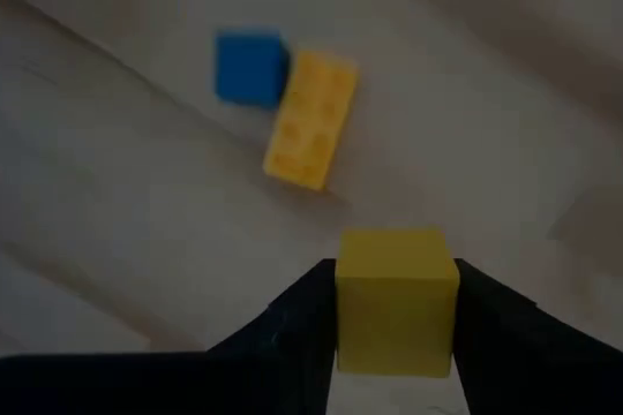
Question: Is the width of the blue block above 2 centimetres? (Y/N)
Answer: Y.

Question: Teleop here, how wide is the small yellow cube so I can set the jaws, in cm? Round it. Number only.
Answer: 3

Question: Which lies at the greater depth: the yellow brick or the small yellow cube?
Answer: yellow brick

Question: Could you tell me how far apart the blue block at (x=249, y=69) and the yellow brick at (x=310, y=118) really are, in cm? Round it. Number only.
Answer: 4

Question: What's the distance from my viewpoint to the blue block, in cm? Round it. Number only.
Answer: 17

